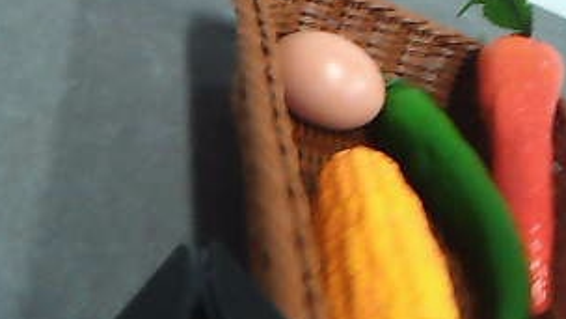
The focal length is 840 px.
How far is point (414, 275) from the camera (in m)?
0.276
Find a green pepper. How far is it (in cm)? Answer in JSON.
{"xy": [464, 204], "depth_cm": 38.0}
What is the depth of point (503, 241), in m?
0.361
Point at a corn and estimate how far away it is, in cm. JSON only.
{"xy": [399, 306], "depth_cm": 26.4}
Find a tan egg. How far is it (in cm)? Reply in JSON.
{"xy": [330, 79], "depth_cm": 40.0}
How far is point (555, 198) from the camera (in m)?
0.408
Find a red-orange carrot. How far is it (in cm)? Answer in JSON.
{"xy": [520, 146], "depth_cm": 40.4}
